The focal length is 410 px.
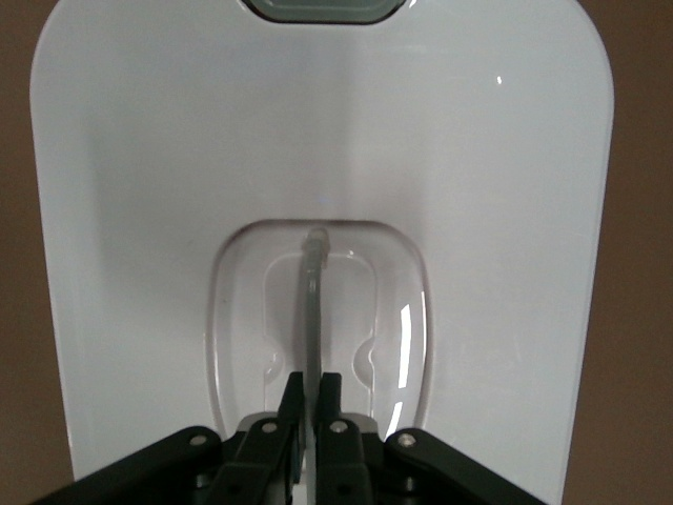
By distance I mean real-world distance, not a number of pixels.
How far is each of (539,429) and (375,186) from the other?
0.135m

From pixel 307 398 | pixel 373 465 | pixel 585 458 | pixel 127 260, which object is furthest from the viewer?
pixel 585 458

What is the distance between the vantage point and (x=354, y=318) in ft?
0.572

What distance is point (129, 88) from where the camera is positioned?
15.4 cm

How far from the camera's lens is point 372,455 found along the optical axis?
0.112 meters

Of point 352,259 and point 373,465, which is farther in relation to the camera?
point 352,259

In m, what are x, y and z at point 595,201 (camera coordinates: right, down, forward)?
(0.104, -0.023, 0.165)

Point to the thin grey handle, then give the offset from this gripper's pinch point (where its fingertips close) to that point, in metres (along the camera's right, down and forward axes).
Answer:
(313, 295), offset (0.000, -0.047, 0.001)

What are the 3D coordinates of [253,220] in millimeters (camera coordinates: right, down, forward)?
(-35, -15, 166)

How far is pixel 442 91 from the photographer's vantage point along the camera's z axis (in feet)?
0.508

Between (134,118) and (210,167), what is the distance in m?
0.034

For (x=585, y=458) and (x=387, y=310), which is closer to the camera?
(x=387, y=310)

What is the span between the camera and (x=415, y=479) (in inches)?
4.00

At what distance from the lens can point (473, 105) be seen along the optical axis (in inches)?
6.15

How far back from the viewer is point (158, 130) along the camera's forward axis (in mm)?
158

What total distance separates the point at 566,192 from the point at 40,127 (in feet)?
0.687

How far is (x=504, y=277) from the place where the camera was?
172 millimetres

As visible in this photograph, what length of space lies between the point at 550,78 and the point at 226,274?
14.9cm
